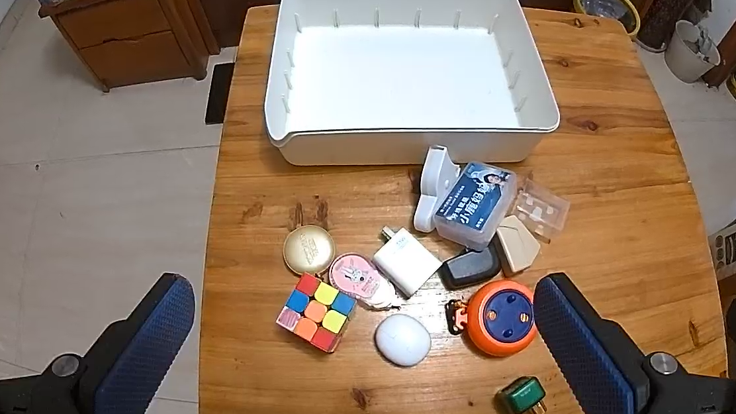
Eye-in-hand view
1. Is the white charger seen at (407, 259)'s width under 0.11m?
Yes
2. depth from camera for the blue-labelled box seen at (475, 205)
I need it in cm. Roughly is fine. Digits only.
39
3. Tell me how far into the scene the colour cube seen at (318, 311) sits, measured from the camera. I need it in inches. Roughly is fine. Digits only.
13
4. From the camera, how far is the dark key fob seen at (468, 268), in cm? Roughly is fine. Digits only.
38
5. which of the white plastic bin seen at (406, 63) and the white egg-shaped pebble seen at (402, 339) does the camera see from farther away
white plastic bin
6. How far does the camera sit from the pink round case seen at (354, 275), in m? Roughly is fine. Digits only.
0.39
